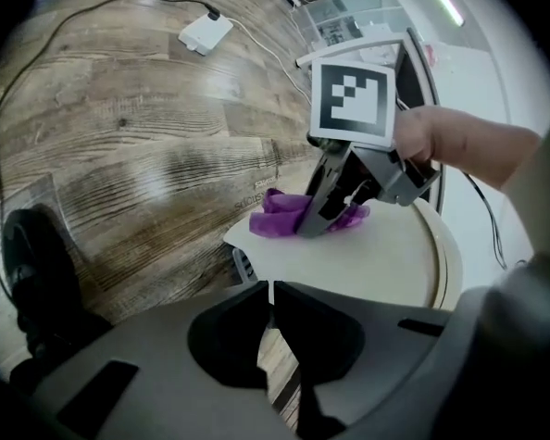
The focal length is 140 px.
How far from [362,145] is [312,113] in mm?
45

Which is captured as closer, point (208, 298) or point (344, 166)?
point (208, 298)

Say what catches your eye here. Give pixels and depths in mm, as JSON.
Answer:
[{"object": "purple cloth", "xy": [280, 215], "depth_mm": 188}]

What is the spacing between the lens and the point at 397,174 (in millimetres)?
96

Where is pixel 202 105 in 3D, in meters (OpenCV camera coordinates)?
(-0.157, -0.249, 0.230)

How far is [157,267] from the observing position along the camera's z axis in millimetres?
197

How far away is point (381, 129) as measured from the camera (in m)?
0.078

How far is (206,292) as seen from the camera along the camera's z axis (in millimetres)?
276

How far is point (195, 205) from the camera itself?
25.3cm

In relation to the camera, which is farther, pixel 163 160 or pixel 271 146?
pixel 271 146

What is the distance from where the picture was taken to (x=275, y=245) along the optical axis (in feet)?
0.749

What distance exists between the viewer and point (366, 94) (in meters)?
0.070

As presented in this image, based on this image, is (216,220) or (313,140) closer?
(313,140)

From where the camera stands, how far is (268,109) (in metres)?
0.408

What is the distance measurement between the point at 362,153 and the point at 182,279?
331mm

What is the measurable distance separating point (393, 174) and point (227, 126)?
348 mm

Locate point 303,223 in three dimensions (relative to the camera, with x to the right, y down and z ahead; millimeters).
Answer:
(35, 5, 173)

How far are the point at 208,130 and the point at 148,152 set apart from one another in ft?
0.450
